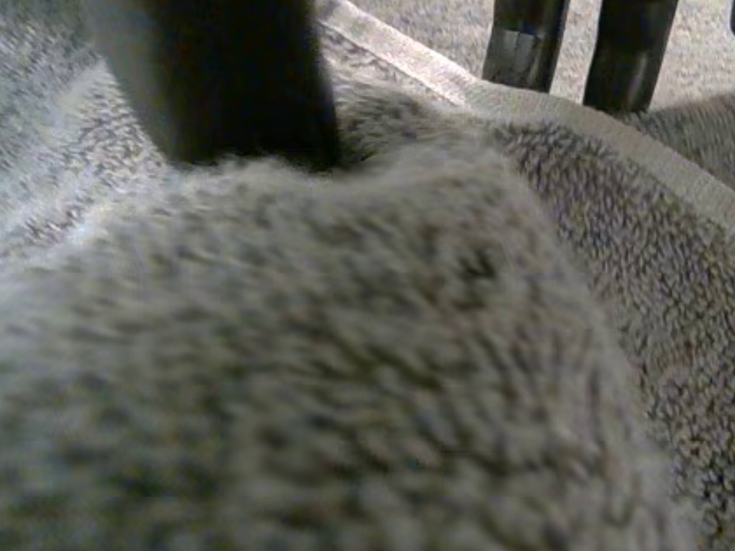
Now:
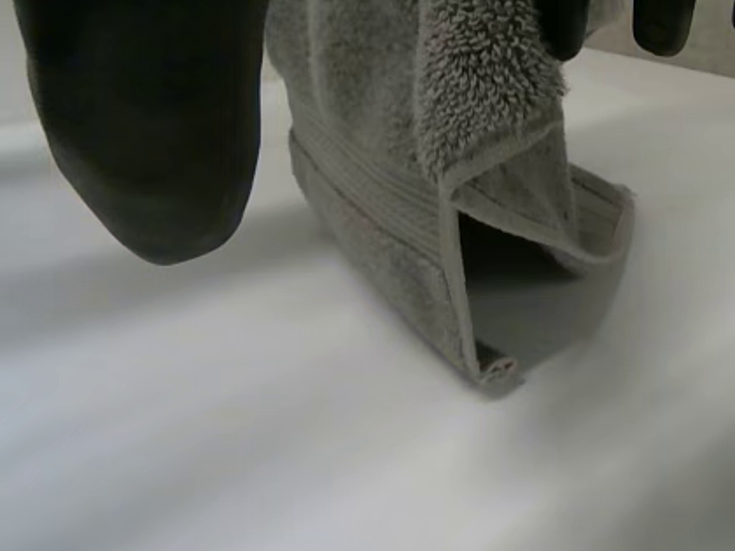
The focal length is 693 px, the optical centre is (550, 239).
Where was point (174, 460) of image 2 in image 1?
out of view
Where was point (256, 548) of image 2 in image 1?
out of view
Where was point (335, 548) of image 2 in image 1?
out of view
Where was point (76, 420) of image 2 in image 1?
out of view
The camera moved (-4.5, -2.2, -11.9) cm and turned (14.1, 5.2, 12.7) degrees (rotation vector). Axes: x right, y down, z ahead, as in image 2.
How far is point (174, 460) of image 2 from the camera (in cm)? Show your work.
In image 1: out of view, so can't triangulate
Depth by eye ≈ 24.9 cm
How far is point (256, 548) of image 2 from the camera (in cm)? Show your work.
In image 1: out of view, so can't triangulate
Depth by eye ≈ 21.5 cm
